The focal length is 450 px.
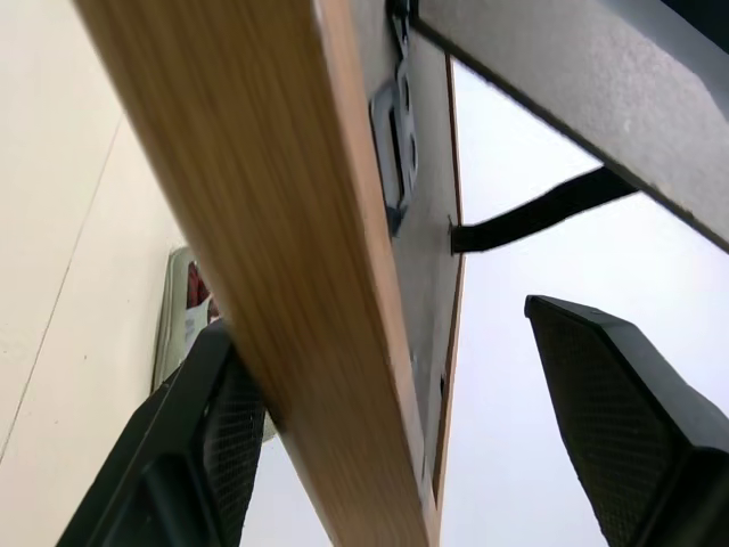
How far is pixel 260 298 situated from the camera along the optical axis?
0.200ft

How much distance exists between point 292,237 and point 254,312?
0.043 ft

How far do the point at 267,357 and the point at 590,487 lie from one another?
6.1cm

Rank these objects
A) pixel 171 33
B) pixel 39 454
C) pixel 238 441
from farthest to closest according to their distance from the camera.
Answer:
pixel 39 454 → pixel 238 441 → pixel 171 33

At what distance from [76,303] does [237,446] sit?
288mm

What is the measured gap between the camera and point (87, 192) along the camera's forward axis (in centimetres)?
32.2

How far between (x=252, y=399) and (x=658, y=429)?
2.45 inches

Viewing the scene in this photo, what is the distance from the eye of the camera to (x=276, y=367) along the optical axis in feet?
0.218

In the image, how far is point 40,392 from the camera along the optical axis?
256 millimetres

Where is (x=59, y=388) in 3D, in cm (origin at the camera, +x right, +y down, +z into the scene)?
(-19.0, 7.3, 27.8)

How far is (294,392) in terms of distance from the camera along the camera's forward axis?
0.068m

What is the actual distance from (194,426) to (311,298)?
0.080 feet

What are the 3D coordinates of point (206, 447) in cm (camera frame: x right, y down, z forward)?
(-2.2, 2.5, 6.3)

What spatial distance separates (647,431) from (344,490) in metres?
0.051

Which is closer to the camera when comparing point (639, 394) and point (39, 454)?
point (639, 394)

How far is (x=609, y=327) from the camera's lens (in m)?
0.076

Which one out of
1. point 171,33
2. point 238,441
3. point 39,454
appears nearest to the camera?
point 171,33

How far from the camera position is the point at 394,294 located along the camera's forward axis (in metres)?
0.065

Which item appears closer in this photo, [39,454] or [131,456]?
[131,456]

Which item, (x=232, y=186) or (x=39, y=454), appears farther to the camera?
(x=39, y=454)

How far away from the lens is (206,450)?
0.063 m

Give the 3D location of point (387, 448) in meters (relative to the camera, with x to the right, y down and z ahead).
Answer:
(0.004, 0.029, 0.074)

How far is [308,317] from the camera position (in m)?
0.061
